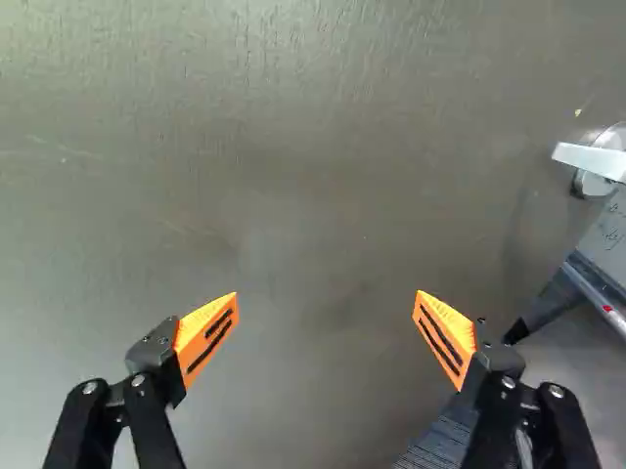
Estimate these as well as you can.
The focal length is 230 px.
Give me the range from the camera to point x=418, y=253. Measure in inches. Around 9.7 inches.
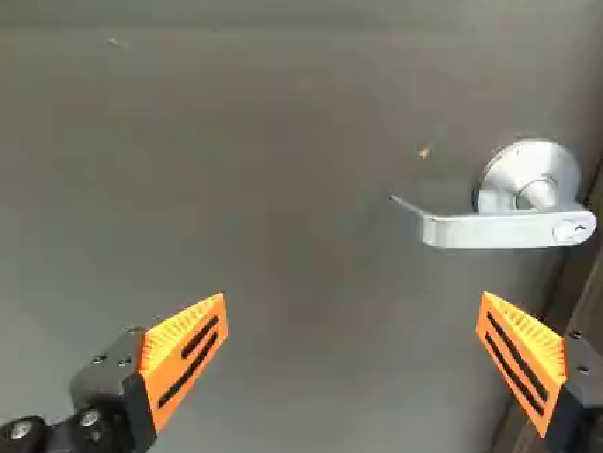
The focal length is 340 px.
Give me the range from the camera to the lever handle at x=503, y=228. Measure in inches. Around 8.5 inches.
